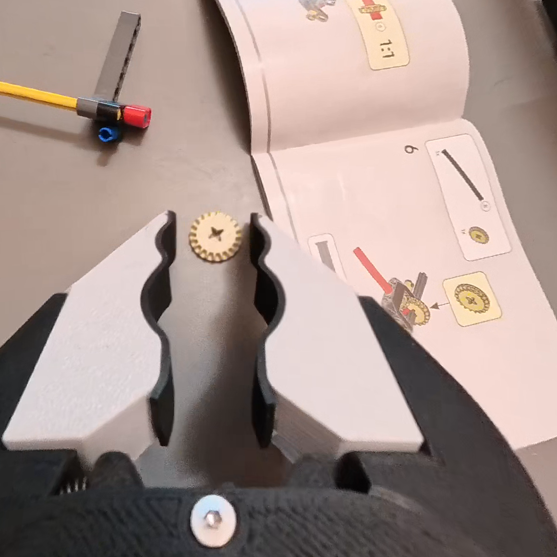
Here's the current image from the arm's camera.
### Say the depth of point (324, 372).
About 7.8cm.

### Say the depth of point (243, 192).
About 16.0cm.

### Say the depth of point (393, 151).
About 17.9cm.

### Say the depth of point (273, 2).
About 16.0cm.

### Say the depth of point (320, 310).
About 9.3cm.

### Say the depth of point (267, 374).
About 7.6cm.

